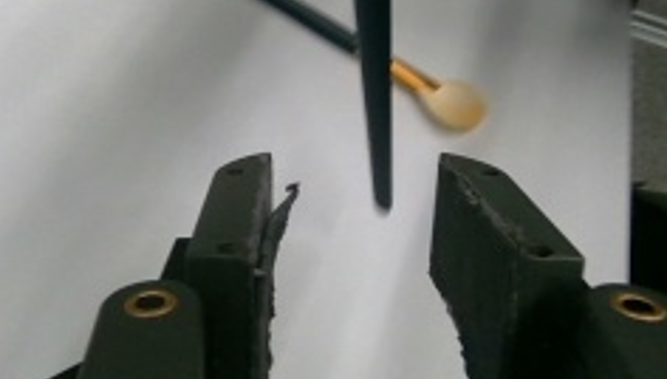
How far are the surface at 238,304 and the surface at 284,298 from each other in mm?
118 mm
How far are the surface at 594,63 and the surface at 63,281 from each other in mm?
227 mm
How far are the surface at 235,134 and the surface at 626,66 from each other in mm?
173 mm
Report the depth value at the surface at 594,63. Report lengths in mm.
268 mm
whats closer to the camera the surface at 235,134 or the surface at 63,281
the surface at 63,281
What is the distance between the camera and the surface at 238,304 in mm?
74 mm
